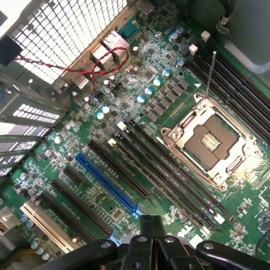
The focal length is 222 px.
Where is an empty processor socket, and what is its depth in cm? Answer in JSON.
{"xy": [212, 140], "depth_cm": 25.7}
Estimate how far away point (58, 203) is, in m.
0.256
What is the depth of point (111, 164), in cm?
24.6
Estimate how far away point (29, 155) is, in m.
0.261
